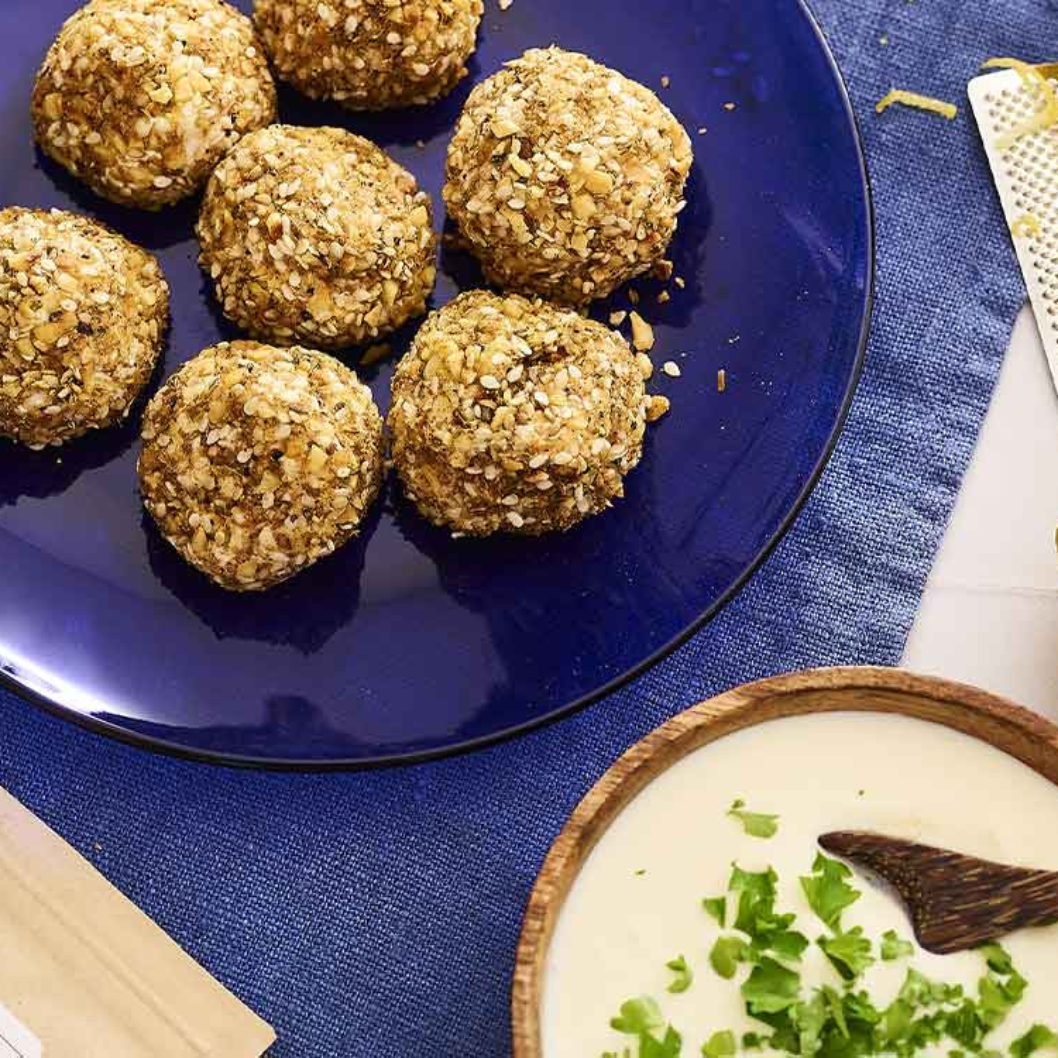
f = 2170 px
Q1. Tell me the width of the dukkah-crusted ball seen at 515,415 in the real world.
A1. approximately 4.8 cm

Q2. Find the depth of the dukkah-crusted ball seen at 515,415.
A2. approximately 40.1 cm

